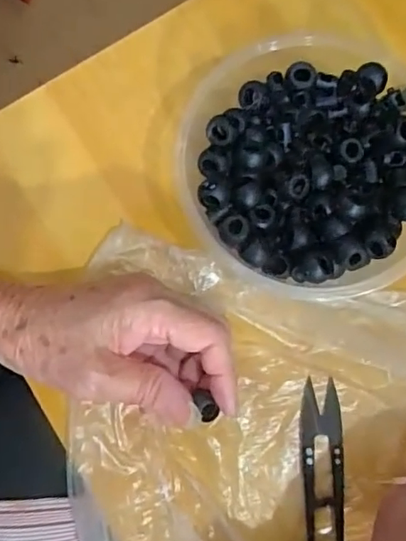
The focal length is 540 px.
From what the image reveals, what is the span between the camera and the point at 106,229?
333 mm

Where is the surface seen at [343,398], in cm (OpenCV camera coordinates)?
(8.0, 7.3, 30.7)

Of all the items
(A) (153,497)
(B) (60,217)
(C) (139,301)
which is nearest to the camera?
(C) (139,301)

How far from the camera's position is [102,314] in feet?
0.857

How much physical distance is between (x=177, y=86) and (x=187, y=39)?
3.5 cm

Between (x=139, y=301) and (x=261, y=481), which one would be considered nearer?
(x=139, y=301)

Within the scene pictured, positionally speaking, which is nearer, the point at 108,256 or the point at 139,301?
the point at 139,301

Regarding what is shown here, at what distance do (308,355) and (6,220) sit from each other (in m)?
0.200

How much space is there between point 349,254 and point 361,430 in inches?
3.98

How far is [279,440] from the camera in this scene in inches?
12.09

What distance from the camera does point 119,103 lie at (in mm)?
345

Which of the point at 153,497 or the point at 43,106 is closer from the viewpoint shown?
the point at 153,497

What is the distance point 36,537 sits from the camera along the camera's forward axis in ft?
1.089

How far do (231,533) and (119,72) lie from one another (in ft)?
0.935

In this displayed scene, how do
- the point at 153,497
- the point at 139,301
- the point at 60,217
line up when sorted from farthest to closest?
the point at 60,217, the point at 153,497, the point at 139,301

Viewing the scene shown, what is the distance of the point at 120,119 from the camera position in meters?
0.343

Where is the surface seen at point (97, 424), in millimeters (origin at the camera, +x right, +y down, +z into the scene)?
(-59, 86, 309)

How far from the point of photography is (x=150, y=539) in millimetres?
291

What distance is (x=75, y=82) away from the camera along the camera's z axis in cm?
34.7

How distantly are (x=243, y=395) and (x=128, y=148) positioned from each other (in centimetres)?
16.7

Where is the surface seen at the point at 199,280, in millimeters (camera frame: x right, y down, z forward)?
(-2, 5, 305)

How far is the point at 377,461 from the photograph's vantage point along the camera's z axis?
0.299 meters
